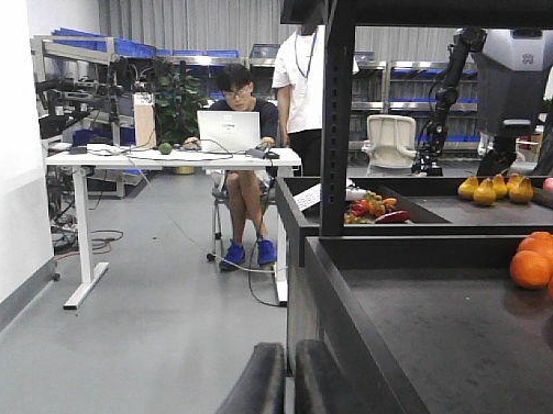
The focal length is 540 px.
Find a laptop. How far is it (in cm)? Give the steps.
Position in the image: (229, 131)
Edges: (199, 131), (260, 131)
Size in pixels = 260 - 199 = 61 px
Physical size ≈ 31.5 cm
Distance from the camera = focal length * physical size / size in pixels = 540 * 31.5 / 61 = 278.9 cm
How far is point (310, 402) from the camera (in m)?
0.090
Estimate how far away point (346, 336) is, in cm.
77.5
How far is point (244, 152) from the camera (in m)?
2.831
